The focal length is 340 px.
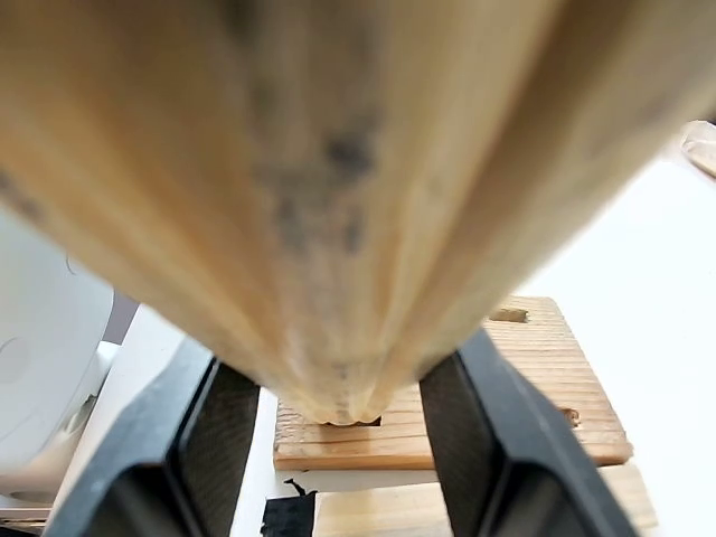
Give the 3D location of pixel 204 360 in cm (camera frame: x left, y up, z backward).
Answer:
(2.9, -1.4, -6.8)

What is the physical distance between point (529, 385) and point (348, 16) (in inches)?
2.51

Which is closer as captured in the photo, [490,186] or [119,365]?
[490,186]

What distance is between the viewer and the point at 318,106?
34mm

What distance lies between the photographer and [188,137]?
36mm

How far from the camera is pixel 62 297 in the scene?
192mm

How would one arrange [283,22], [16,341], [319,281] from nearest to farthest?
[283,22], [319,281], [16,341]

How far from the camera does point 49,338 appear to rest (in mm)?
186

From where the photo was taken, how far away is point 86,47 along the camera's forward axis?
3.1cm

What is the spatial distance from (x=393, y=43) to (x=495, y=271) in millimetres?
34

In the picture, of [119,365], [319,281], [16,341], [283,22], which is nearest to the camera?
[283,22]

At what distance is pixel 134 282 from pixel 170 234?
0.01 m

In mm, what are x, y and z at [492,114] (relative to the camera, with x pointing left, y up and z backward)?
(-15, 18, -36)

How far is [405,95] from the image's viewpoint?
3.4 cm

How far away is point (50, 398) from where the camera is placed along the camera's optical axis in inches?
7.50

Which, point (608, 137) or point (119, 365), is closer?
point (608, 137)

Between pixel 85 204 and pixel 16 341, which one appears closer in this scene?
pixel 85 204

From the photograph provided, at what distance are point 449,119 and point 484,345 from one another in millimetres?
49

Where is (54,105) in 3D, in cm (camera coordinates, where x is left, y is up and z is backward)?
(3.1, 1.9, -3.5)

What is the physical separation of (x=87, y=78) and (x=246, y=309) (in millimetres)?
35

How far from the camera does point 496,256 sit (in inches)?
1.94

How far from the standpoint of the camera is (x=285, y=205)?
0.04 meters
